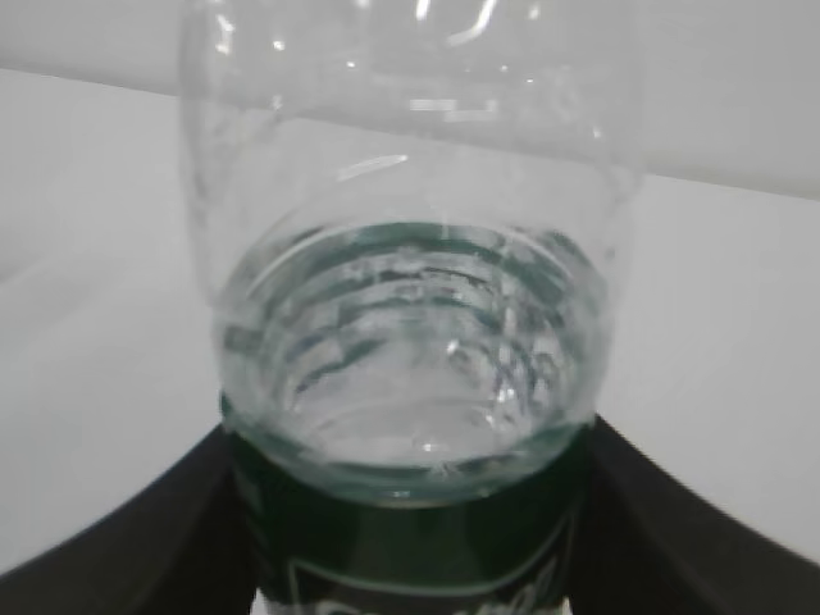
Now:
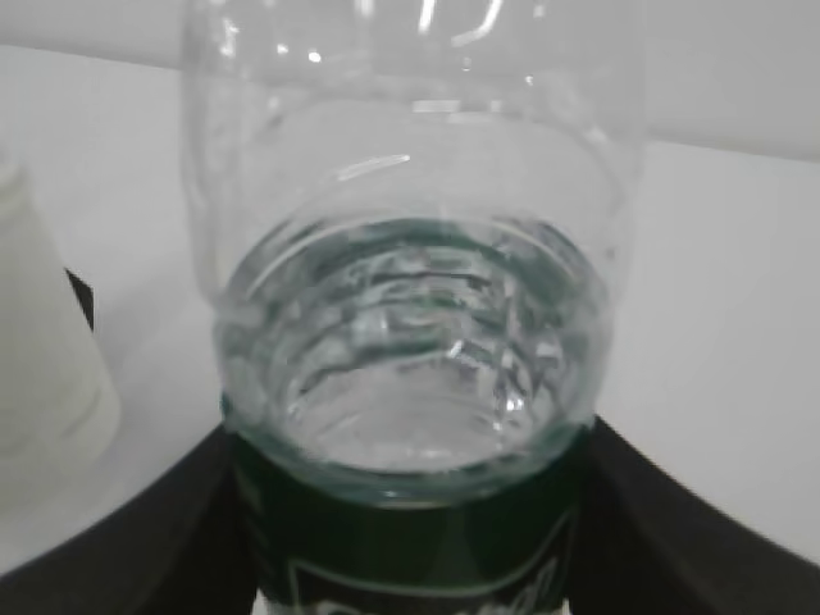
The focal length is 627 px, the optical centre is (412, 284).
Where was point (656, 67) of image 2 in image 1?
[685, 102]
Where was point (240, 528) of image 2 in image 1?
on the gripper
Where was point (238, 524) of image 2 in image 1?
on the gripper
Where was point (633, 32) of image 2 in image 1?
[660, 66]
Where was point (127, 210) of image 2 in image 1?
[106, 258]
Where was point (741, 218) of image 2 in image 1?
[786, 274]
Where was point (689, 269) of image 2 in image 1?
[732, 336]
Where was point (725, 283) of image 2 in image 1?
[775, 355]
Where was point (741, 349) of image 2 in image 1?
[799, 440]
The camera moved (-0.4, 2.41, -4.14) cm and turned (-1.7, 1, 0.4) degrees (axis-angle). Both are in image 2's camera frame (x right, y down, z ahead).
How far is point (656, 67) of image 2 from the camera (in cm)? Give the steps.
In image 1: (685, 102)
Lens distortion: small
With the camera's turn undone = (685, 102) rotated by (1.7, -1, -0.4) degrees = (673, 81)
Shift in x = 673 - 656 = 17 px
Pixels from centre = 673 - 412 = 261 px
Depth = (focal length · move right - pixels from centre · move ahead) / shift = (627 · (-0.4) - 261 · (-4.14)) / 17 = (-250.8 - (-1080.54)) / 17 = 829.74 / 17 = 48.8 cm
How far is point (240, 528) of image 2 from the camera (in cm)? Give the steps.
In image 1: it moves with the camera, so can't triangulate
Estimated depth ≈ 9.2 cm
